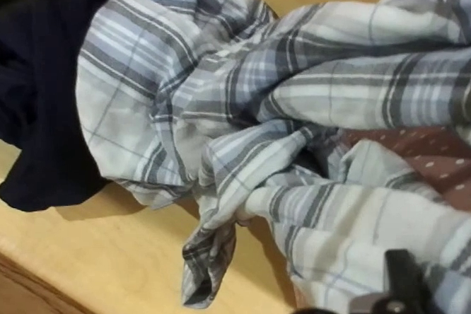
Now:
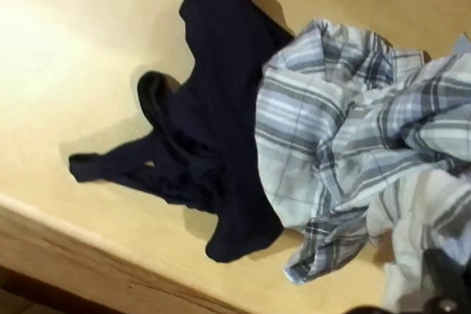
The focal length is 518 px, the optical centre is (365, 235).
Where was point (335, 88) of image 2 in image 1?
[191, 27]
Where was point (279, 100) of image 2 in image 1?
[118, 22]
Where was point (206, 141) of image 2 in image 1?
[21, 51]
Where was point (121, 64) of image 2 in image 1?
out of view
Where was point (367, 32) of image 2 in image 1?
out of view
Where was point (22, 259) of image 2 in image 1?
out of view
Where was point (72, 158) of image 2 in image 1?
out of view
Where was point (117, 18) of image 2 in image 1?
out of view
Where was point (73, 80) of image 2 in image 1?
out of view
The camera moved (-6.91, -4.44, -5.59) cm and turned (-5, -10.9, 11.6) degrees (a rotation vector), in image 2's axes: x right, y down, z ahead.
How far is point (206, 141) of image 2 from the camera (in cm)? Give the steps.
In image 1: (21, 51)
Lens distortion: small
Corrected for the turn = (21, 51) rotated by (5, 10.9, -11.6) degrees = (110, 80)
Shift in x = 110 - 206 = -96 px
Pixels from centre = 110 - 365 = -255 px
Depth = (focal length · move right - pixels from centre · move ahead) / shift = (518 · (-6.91) - (-255) · (-5.59)) / (-96) = (-3579.38 - 1425.45) / (-96) = -5004.83 / (-96) = 52.1 cm
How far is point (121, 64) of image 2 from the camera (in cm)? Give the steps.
In image 1: out of view, so can't triangulate
Depth by eye ≈ 58.2 cm
